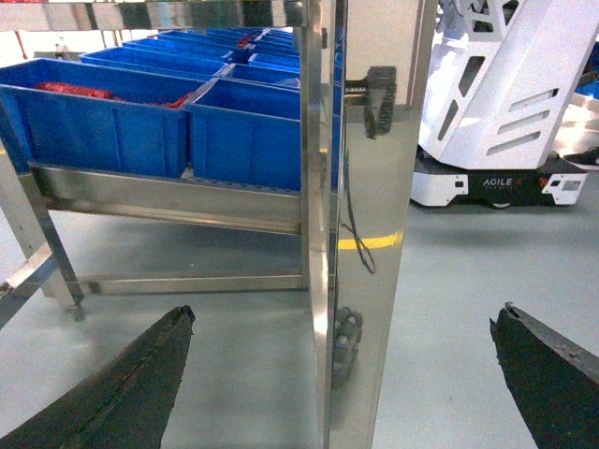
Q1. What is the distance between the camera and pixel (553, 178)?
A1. 130.7cm

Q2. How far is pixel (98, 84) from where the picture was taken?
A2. 105.1cm

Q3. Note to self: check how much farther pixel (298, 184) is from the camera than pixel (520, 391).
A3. 82.2cm

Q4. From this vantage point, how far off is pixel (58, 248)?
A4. 79.6cm

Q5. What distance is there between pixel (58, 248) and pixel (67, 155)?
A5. 21.4cm

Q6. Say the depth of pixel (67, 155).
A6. 84.3cm

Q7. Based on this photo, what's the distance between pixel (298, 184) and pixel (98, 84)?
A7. 65.8cm

